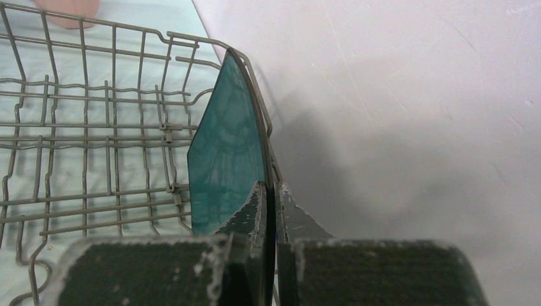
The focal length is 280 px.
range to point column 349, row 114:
263 mm
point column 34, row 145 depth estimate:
276 mm
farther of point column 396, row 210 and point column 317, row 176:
point column 317, row 176
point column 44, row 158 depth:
275 mm
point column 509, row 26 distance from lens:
157 mm
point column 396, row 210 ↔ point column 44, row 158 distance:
338 mm
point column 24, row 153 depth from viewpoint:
271 mm
